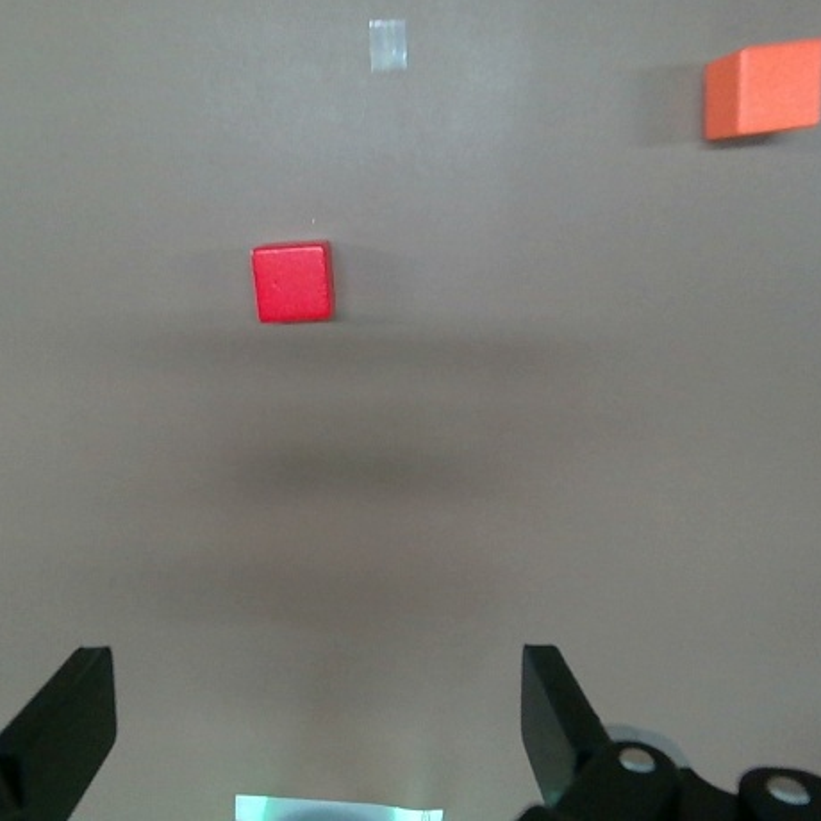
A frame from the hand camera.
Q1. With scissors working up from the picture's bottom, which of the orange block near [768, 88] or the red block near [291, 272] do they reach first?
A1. The red block.

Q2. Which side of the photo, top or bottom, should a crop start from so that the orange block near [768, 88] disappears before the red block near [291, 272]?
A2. Top.

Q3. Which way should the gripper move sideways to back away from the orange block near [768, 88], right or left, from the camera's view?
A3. Left.

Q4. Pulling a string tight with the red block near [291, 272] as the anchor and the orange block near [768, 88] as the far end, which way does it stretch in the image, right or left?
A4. Right.

